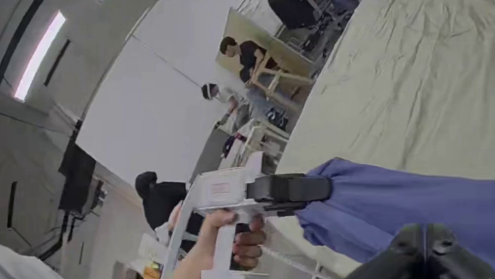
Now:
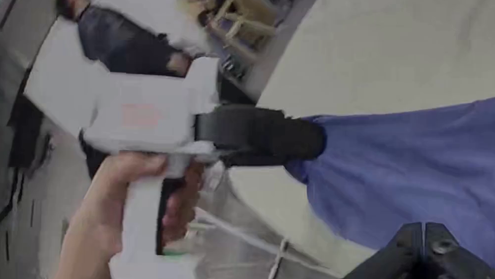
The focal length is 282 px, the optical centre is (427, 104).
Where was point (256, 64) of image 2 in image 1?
[295, 114]
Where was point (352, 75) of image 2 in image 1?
[337, 123]
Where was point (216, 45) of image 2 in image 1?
[258, 97]
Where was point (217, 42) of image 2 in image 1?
[260, 95]
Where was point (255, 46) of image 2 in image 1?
[294, 97]
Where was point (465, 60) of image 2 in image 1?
[393, 107]
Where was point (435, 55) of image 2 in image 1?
[379, 105]
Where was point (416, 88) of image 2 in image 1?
[366, 130]
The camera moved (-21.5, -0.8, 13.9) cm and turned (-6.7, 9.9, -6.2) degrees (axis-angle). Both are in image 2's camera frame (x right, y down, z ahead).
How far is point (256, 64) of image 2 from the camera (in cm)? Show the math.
Match in image 1: (295, 114)
Lens distortion: too large to triangulate
Depth by eye ≈ 344.4 cm
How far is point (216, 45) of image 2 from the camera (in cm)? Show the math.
Match in image 1: (258, 97)
Lens distortion: too large to triangulate
Depth by eye ≈ 325.6 cm
